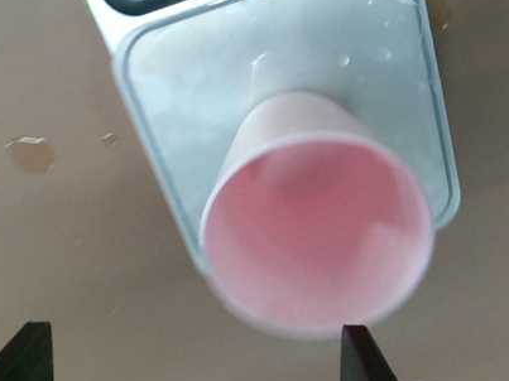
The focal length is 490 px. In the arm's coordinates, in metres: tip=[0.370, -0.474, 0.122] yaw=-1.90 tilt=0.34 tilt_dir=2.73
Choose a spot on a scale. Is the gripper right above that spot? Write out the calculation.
Scale: at (163, 88)
Spot straight below the gripper: (214, 193)
Error right in the picture ≈ -0.022 m
Error up in the picture ≈ 0.056 m
Picture right, in the arm's axes = (cos(yaw), sin(yaw)) = (cos(-1.90), sin(-1.90)) = (-0.323, -0.946)
Picture up, in the arm's axes = (-sin(yaw), cos(yaw)) = (0.946, -0.323)
Move = error right * picture right + error up * picture up = -0.022 * (-0.323, -0.946) + 0.056 * (0.946, -0.323) = (0.060, 0.003) m
Goal = tip + move = (0.370, -0.474) + (0.060, 0.003) = (0.430, -0.471) m
Length of the move = sqrt(0.060^2 + 0.003^2) = 0.060 m
Lined up (within 0.02 m)? 0.060 >= 0.02, so no
